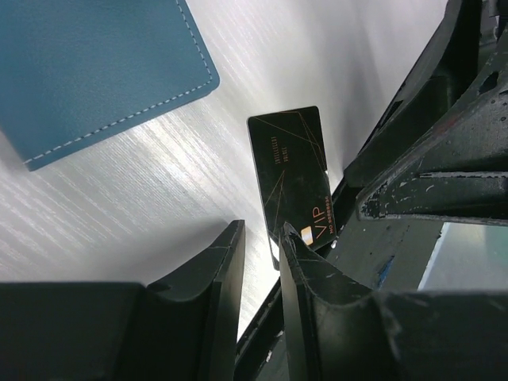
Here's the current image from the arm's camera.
1. Suppose the arm on whichever side of the frame is closer handles the card holder at (92, 67). Is that the right-side arm?
A. yes
B. no
B
2. To get the card holder at (92, 67) centred in the shot as soon as possible, should the camera turn left or right?
A. right
B. left
B
